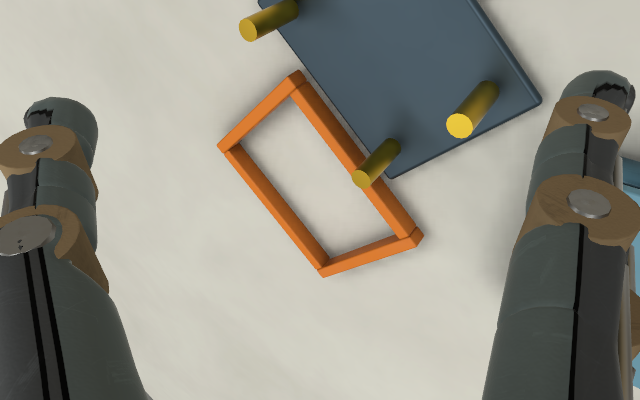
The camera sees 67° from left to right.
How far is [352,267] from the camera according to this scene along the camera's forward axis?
0.48m

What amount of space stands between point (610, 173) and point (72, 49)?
0.63 metres

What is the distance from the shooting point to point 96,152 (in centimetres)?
69.6

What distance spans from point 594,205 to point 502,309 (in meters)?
0.02

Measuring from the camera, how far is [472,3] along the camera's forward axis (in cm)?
29.2

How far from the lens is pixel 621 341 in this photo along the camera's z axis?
0.06 m

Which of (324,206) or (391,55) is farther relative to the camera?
(324,206)

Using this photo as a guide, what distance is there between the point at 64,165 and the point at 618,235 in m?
0.10

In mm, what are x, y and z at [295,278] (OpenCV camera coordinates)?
(-29, 94, 585)

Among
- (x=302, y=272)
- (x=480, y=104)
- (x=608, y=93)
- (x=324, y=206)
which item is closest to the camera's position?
(x=608, y=93)

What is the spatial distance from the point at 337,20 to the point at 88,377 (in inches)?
12.88

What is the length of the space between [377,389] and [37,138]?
0.60m

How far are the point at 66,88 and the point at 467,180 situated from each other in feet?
1.77

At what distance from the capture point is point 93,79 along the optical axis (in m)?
0.59

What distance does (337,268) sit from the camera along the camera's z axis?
49.6 cm

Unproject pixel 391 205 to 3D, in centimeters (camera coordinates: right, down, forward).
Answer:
(6.1, 0.5, 41.4)

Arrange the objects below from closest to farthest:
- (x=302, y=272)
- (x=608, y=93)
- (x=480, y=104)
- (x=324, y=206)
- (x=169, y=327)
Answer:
(x=608, y=93) → (x=480, y=104) → (x=324, y=206) → (x=302, y=272) → (x=169, y=327)

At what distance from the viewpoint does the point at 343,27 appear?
1.145 ft

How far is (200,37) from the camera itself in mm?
448

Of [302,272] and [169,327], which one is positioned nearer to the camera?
[302,272]

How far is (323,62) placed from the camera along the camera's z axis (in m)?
0.38

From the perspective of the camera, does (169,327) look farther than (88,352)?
Yes

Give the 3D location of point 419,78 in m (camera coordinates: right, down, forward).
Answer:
(0.069, -0.084, 0.338)
